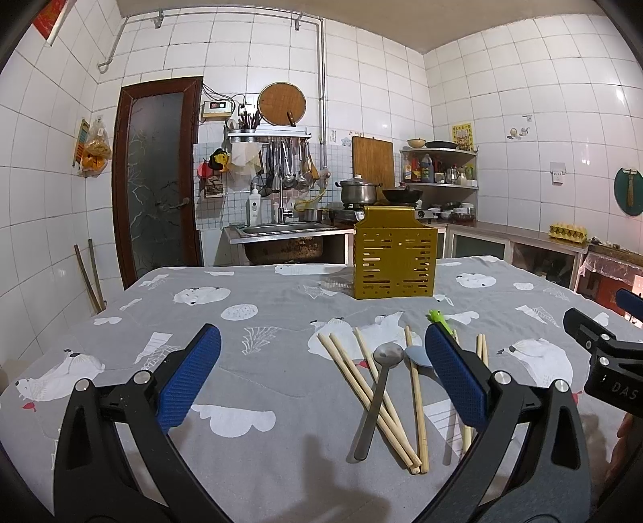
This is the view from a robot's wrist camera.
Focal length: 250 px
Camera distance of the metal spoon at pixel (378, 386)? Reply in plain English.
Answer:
I'd say 21.1 cm.
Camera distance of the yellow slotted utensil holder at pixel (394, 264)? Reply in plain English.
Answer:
I'd say 42.9 cm.
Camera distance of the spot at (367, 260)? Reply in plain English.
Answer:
I'd say 43.2 cm.
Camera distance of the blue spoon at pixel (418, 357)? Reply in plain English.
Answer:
I'd say 25.7 cm.
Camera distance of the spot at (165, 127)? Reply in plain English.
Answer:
I'd say 130.0 cm.
